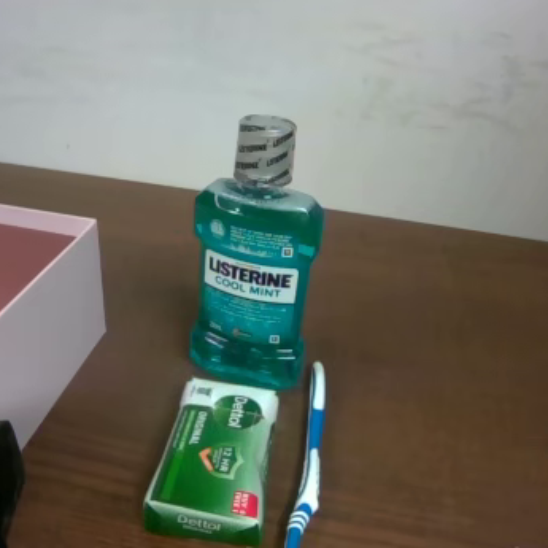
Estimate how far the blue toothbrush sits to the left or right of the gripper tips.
I'd say 0.019 meters right.
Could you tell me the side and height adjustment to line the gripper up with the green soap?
Needs 0.030 meters left and 0.133 meters down to point at the green soap.
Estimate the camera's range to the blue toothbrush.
The depth is 0.261 meters.
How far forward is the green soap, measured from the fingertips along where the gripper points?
Around 0.107 meters to go.
